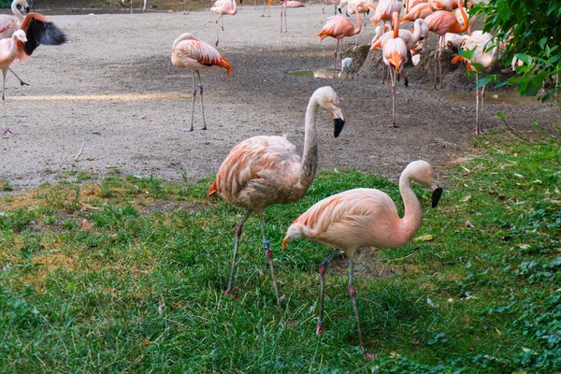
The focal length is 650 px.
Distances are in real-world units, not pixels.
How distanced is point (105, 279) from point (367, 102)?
618 cm

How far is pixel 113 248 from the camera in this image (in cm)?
450

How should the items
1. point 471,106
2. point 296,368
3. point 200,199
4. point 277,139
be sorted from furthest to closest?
point 471,106, point 200,199, point 277,139, point 296,368

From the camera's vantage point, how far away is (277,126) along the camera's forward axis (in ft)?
25.5

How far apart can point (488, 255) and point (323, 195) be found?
1464 millimetres

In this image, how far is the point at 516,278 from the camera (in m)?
4.19

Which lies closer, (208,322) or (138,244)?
(208,322)

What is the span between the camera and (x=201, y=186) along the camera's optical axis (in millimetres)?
5793

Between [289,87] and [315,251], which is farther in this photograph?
[289,87]

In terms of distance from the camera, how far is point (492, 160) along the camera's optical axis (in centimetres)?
657

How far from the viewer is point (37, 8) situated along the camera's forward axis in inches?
880

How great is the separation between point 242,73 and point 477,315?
8.15 metres

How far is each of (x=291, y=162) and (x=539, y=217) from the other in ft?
7.08

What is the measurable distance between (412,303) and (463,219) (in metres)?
1.55

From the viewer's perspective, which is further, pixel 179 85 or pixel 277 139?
pixel 179 85

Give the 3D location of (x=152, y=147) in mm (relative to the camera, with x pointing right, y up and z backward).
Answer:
(-1394, 434, -7129)

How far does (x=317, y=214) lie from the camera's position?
364 centimetres

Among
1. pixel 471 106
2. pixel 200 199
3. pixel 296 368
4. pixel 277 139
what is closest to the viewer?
pixel 296 368

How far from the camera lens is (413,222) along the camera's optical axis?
352 cm

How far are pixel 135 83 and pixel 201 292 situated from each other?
722 cm

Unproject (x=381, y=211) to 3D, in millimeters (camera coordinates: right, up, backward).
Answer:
(539, -133, -3498)

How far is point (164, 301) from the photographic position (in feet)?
12.0

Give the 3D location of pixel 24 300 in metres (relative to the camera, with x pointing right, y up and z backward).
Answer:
(-1.41, -0.63, -3.61)
